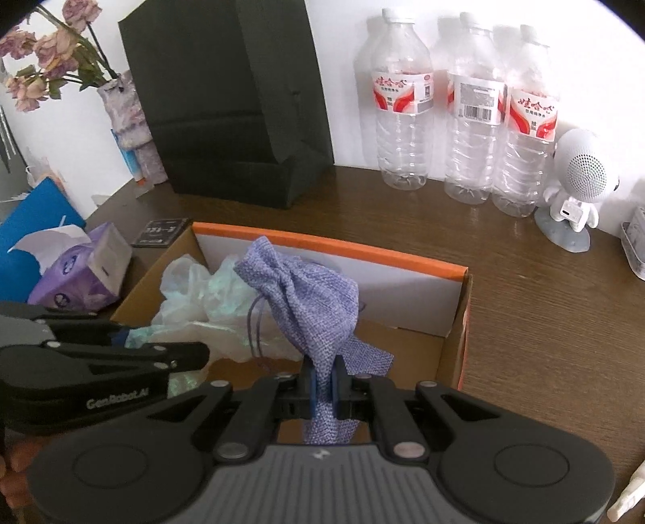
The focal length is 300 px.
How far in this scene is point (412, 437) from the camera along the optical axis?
0.193 ft

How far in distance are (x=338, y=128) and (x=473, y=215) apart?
214mm

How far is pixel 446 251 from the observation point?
0.272 metres

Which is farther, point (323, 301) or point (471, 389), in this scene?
point (471, 389)

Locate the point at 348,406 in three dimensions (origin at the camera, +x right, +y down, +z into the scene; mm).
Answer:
(9, 39, 95)

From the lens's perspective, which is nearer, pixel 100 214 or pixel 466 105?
pixel 466 105

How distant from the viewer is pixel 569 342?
188 millimetres

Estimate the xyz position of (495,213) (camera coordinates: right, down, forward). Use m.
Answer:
(0.201, -0.092, 0.299)

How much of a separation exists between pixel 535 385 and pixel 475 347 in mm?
59

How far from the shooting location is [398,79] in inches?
9.32

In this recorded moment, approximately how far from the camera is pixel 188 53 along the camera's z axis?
0.733 feet

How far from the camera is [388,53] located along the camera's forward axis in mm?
224

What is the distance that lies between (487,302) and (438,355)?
0.073m

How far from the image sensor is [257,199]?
14.20 inches

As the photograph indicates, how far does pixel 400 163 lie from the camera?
32.2cm

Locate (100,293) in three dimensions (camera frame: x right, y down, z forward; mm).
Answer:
(-244, 2, 264)

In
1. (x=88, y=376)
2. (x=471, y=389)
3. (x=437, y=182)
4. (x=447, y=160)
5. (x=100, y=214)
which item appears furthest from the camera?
(x=100, y=214)

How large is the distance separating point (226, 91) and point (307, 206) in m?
0.168

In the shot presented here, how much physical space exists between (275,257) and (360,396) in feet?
0.277

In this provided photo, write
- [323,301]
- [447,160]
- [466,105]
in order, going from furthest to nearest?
[447,160] > [466,105] > [323,301]

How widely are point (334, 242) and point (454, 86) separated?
0.209 meters

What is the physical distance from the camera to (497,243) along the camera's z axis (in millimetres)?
270

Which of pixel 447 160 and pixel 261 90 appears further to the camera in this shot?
pixel 447 160
